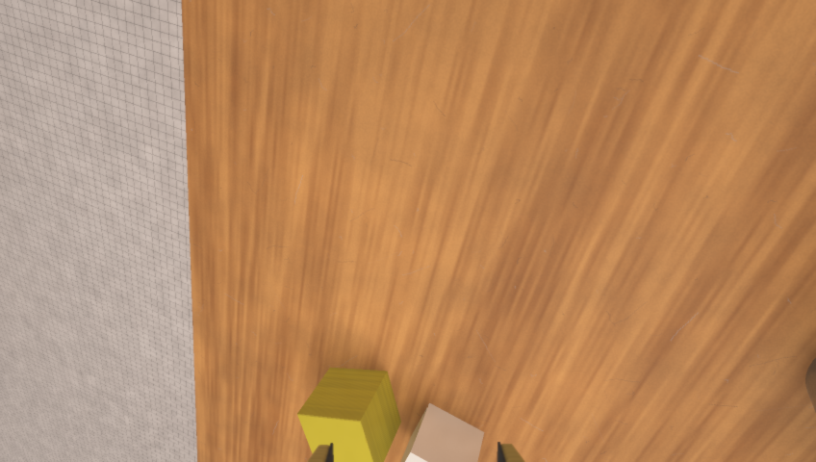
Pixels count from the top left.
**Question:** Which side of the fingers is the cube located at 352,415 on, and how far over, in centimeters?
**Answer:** 3.4 cm left.

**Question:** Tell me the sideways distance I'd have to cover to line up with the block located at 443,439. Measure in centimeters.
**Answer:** 1.8 cm right.

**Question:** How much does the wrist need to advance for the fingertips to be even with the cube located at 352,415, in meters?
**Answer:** 0.138 m along the approach axis.

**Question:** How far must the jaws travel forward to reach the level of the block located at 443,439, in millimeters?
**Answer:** 147 mm.

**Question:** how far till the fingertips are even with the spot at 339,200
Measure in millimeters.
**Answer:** The spot at 339,200 is 148 mm ahead.

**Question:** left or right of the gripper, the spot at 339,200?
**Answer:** Going by the photo, left.

